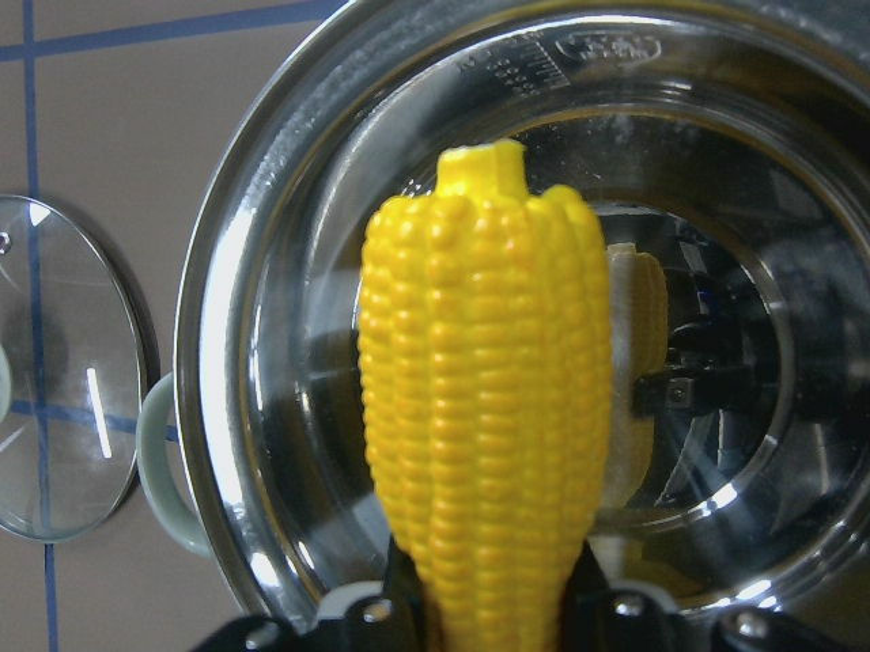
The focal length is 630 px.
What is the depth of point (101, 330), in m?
0.401
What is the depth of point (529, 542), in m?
0.122
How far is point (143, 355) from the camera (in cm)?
38.9
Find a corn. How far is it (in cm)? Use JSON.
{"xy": [484, 325], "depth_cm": 11.0}
